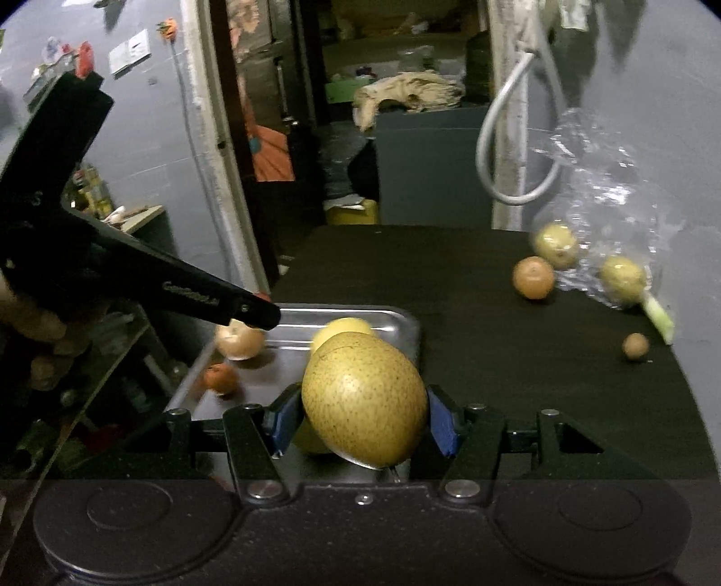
> Which is closer: the dark table seen at column 473, row 361, the spot at pixel column 540, row 403?
spot at pixel column 540, row 403
> Which is closer: the speckled yellow-brown pear seen at column 364, row 401, the pale round fruit seen at column 239, row 341?
speckled yellow-brown pear
> Which is closer: the small red fruit seen at column 220, row 379, the metal tray seen at column 406, row 320?
small red fruit
> Which is closer: the small brown fruit seen at column 636, row 346, the spot at pixel column 390, row 49?
small brown fruit seen at column 636, row 346
